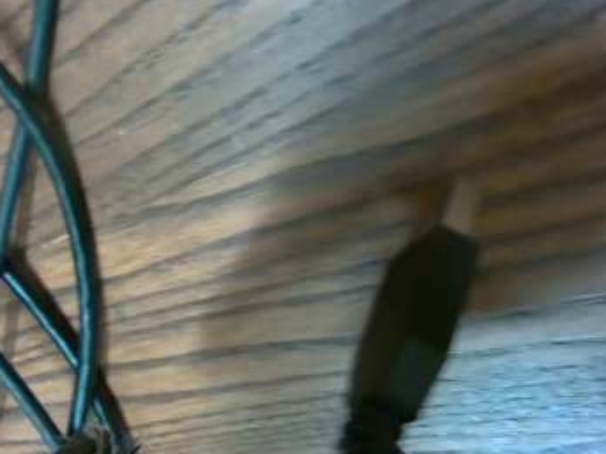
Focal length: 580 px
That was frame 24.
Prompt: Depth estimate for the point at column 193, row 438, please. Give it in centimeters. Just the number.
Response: 13.9

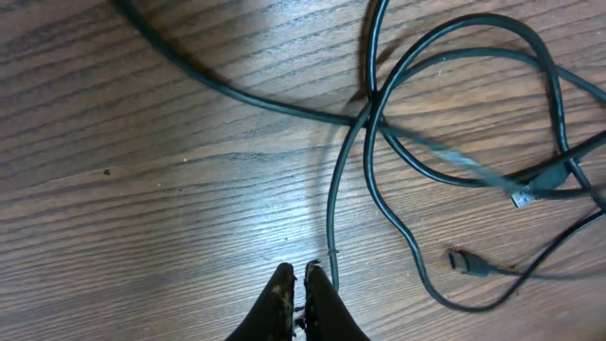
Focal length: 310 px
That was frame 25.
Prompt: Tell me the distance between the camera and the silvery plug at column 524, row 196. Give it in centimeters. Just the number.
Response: 21.2

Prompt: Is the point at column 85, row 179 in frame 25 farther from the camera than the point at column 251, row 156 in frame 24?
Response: Yes.

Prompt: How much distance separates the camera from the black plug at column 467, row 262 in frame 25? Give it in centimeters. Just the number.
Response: 22.4

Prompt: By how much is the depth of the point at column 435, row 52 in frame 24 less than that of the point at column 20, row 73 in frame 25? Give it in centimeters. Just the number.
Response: 2.2

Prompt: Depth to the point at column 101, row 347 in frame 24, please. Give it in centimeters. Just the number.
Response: 13.8

